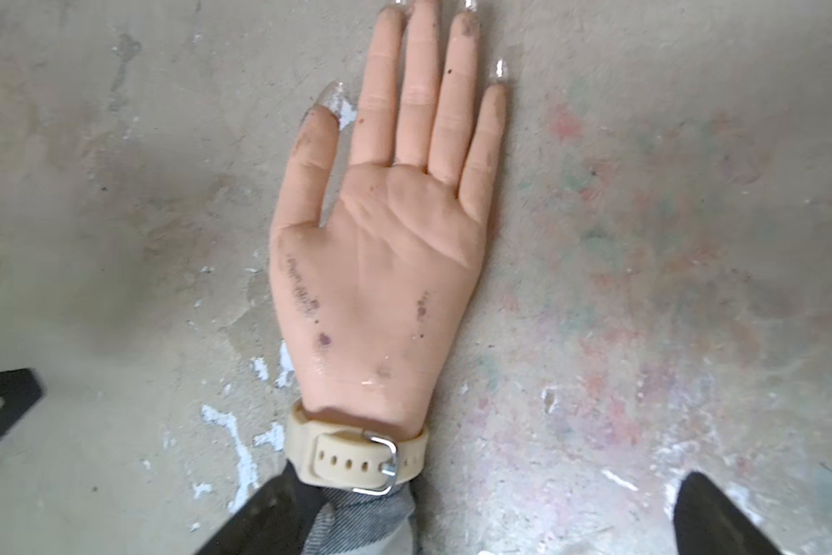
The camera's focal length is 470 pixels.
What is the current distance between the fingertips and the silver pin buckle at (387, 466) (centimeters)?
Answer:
9.0
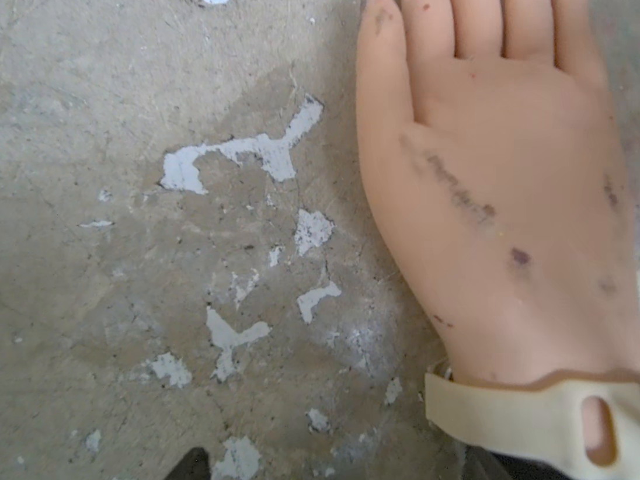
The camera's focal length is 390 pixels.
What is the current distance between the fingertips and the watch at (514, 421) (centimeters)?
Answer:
4.3
